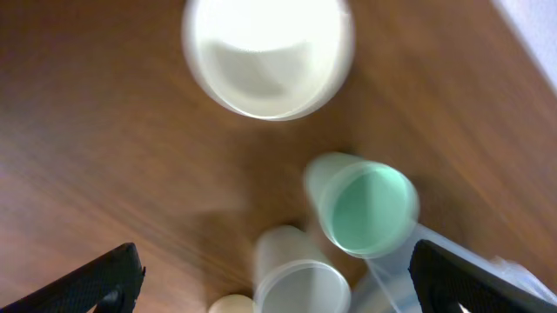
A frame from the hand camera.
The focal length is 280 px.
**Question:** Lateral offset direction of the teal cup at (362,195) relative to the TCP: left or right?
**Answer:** Right.

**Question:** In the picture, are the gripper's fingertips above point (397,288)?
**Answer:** Yes.

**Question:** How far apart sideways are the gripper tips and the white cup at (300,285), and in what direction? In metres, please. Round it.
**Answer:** Right 0.02 m.

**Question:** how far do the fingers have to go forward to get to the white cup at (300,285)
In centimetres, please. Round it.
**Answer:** About 11 cm.

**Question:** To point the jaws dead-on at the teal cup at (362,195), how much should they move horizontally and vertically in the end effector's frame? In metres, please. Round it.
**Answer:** Right 0.08 m / down 0.07 m.

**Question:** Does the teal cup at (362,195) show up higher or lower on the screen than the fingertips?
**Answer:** Higher.

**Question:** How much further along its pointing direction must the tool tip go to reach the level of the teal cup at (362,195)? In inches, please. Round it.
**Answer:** About 6 in.

